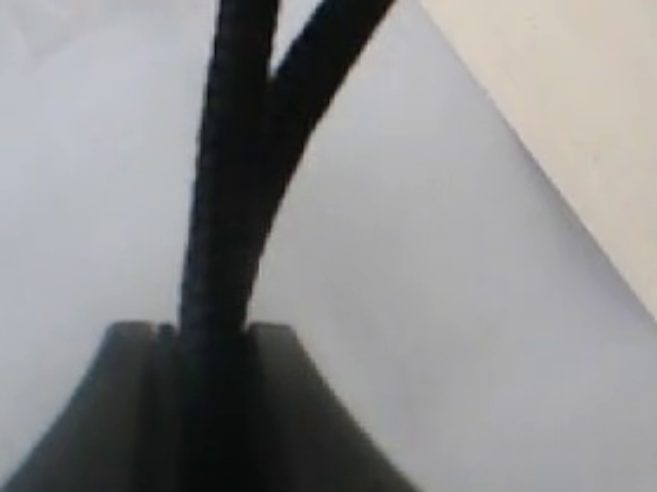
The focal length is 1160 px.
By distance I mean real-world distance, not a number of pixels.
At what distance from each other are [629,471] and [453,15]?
213mm

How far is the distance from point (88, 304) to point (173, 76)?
12.9 cm

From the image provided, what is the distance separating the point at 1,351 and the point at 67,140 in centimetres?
11.5

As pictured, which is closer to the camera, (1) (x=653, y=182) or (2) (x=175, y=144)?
(1) (x=653, y=182)

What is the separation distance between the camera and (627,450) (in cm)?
51.1

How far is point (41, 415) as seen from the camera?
546 mm

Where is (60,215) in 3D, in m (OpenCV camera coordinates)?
(-0.136, -0.015, 0.581)

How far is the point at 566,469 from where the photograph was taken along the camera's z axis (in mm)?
510

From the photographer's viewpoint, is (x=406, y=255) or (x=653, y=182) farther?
(x=406, y=255)

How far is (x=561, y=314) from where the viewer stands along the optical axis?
534mm

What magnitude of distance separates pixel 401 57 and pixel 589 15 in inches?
6.99

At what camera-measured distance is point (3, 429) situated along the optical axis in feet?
1.786

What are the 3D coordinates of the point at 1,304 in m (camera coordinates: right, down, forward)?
(-0.162, 0.030, 0.567)

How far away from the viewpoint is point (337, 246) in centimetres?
55.2

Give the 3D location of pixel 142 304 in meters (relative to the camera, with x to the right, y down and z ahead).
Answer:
(-0.090, 0.029, 0.560)

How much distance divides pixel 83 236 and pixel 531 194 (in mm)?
219

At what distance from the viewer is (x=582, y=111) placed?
18.28 inches

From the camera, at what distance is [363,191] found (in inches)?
22.07

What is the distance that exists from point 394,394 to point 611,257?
11.3cm

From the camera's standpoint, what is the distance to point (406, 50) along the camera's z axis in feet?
1.899
